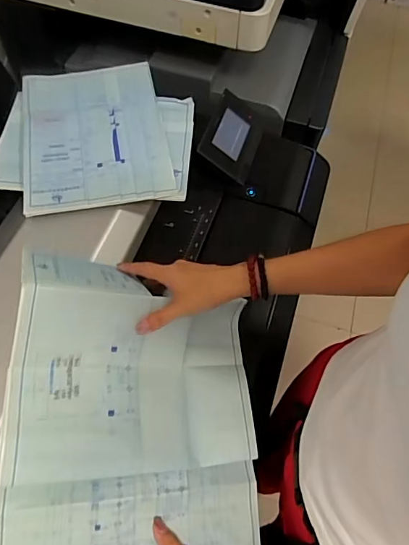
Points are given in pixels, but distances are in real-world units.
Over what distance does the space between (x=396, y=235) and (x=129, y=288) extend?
0.316 meters

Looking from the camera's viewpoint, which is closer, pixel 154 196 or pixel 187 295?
pixel 187 295

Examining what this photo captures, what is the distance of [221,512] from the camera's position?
0.538 meters

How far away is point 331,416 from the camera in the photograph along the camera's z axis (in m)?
0.404

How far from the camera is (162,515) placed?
20.58 inches

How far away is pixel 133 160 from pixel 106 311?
26.4cm

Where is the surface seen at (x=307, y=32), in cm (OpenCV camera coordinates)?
(26.6, -62.1, 112.2)

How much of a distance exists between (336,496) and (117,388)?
0.281 metres

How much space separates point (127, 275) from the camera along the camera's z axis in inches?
23.06

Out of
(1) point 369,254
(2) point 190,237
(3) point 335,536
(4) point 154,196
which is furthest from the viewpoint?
(2) point 190,237

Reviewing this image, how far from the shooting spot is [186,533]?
52.2cm

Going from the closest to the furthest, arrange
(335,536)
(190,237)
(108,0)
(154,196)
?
(335,536)
(154,196)
(190,237)
(108,0)

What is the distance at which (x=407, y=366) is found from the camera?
29.8 centimetres

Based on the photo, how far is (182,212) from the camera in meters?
0.736

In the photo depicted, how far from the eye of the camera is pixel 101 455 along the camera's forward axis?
50.6 cm

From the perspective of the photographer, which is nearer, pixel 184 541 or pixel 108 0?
pixel 184 541

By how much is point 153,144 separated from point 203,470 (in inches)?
18.50

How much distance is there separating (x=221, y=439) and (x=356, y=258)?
11.11 inches

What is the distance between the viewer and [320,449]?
40.3 centimetres

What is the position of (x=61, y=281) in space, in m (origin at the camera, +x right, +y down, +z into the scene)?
(-0.162, 0.010, 0.509)

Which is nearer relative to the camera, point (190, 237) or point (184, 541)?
point (184, 541)

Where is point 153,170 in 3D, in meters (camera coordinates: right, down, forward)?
(-0.077, -0.153, 0.664)

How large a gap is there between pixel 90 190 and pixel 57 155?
8.8cm
